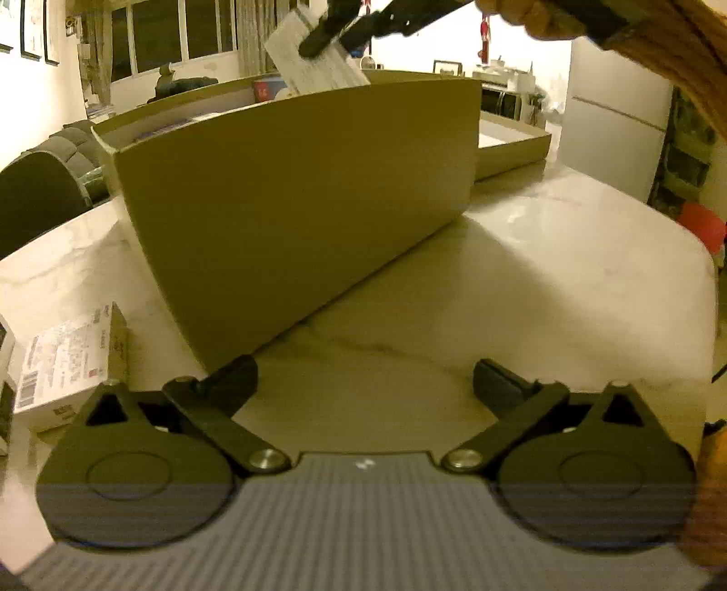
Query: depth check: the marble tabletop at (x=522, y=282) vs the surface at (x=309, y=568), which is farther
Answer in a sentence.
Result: Of the two, the marble tabletop at (x=522, y=282) and the surface at (x=309, y=568), the farther is the marble tabletop at (x=522, y=282).
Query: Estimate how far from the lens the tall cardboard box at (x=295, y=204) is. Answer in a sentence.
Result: The tall cardboard box at (x=295, y=204) lies at roughly 5.4 inches from the camera.
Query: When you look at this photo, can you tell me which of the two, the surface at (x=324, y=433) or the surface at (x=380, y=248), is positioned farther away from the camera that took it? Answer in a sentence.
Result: Between the surface at (x=324, y=433) and the surface at (x=380, y=248), the more distant from the lens is the surface at (x=380, y=248).
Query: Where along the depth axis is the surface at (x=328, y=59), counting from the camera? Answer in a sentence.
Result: As far as I can tell, the surface at (x=328, y=59) is 7.8 inches from the camera.
